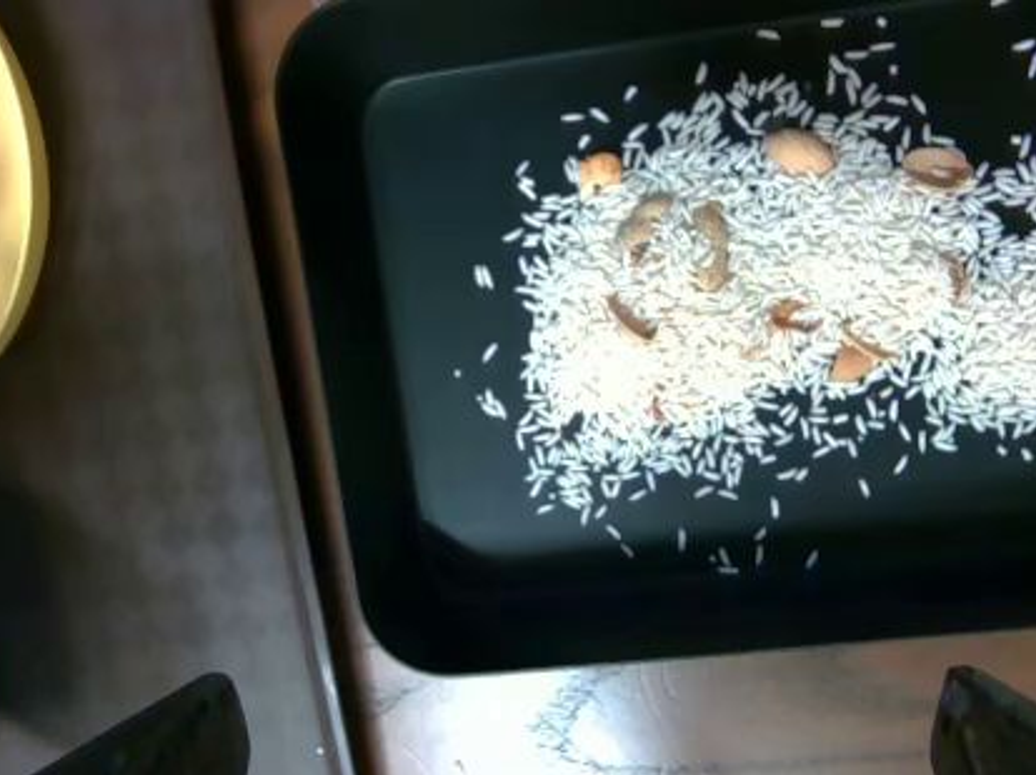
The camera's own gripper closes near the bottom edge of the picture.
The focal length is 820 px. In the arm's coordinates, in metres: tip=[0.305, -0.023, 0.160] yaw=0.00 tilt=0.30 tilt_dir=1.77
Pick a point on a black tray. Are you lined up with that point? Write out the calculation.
Black tray: at (426, 88)
Where the gripper would land: (608, 485)
Offset right in the image ≈ -0.056 m
Offset up in the image ≈ 0.122 m
Image right, in the arm's axes = (cos(yaw), sin(yaw)) = (cos(0.00), sin(0.00)) = (1.000, 0.000)
Image up, in the arm's axes = (-sin(yaw), cos(yaw)) = (0.000, 1.000)
Move = offset right * image right + offset up * image up = -0.056 * (1.000, 0.000) + 0.122 * (0.000, 1.000) = (-0.056, 0.122) m
New position = tip + move = (0.305, -0.023) + (-0.056, 0.122) = (0.249, 0.099) m
Distance to move = sqrt((-0.056)^2 + 0.122^2) = 0.134 m
Lined up (within 0.02 m)? 0.134 >= 0.02, so no
